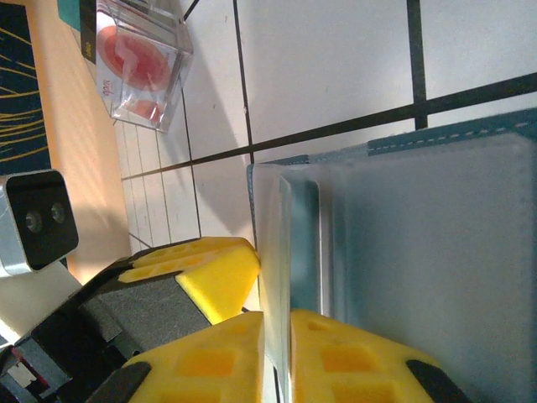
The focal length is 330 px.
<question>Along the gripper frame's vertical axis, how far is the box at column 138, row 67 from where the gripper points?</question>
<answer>2.2 inches up.</answer>
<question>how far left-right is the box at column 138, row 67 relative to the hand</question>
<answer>3.9 inches left.</answer>
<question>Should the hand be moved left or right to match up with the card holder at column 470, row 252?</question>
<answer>Right.</answer>
